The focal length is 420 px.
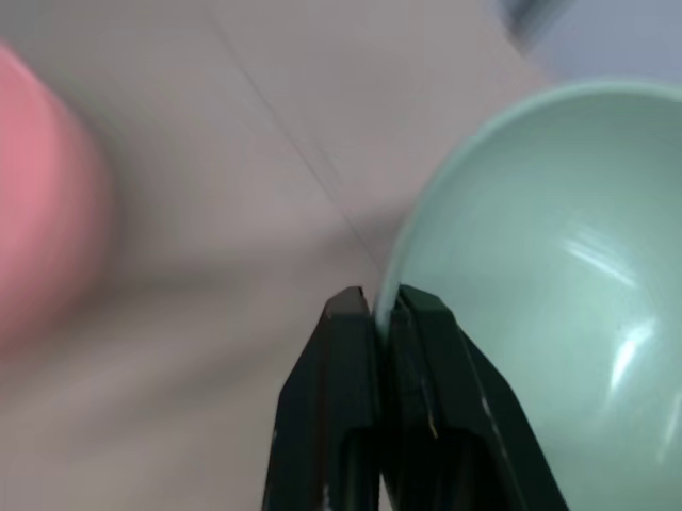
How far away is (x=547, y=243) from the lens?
0.412 ft

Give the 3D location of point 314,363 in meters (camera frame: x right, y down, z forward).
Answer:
(-0.003, 0.018, 0.068)

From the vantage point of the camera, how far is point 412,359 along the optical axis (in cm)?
6.7

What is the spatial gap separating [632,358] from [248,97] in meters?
0.229

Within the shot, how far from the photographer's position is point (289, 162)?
0.242m

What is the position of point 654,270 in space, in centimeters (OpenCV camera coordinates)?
(10.1, 0.5, 13.1)

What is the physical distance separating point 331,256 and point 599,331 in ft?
0.419

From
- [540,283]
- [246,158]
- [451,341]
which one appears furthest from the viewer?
[246,158]

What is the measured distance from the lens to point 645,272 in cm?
13.1

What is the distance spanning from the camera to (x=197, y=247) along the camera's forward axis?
19.4 centimetres

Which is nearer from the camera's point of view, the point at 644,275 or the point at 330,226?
the point at 644,275

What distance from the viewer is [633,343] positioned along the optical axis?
13.3 centimetres

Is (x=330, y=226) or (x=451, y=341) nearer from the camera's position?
(x=451, y=341)

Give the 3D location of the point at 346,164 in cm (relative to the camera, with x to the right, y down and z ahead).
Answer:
(0.7, -5.6, 26.1)

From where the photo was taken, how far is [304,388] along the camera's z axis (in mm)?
65

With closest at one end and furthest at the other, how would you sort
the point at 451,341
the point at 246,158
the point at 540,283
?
the point at 451,341 < the point at 540,283 < the point at 246,158

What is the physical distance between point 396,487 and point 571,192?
0.098m

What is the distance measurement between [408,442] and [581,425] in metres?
0.099

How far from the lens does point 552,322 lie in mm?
129

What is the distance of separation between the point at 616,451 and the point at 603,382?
2.2cm

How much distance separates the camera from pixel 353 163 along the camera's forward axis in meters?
0.263

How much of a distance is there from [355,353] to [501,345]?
0.239ft
